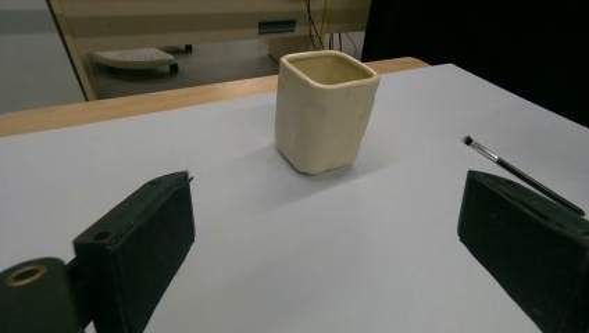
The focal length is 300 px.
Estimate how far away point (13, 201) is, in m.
0.266
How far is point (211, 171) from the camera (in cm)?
32.1
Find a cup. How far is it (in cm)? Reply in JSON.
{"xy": [324, 110], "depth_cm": 27.1}
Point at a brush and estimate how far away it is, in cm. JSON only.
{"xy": [521, 172], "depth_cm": 37.0}
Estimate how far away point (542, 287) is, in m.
0.066
